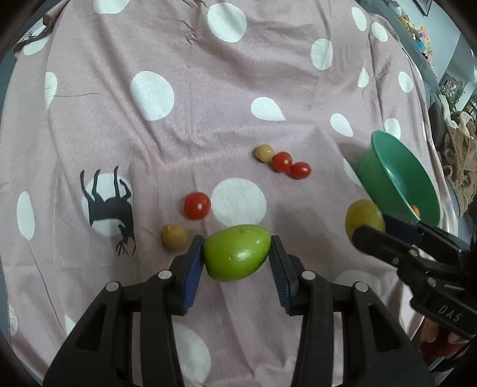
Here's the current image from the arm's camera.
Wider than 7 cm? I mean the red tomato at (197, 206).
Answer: no
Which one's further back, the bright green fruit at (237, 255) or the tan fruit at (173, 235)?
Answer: the tan fruit
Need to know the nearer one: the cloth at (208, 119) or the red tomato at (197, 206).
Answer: the red tomato
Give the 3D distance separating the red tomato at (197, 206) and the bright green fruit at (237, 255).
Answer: 0.108 m
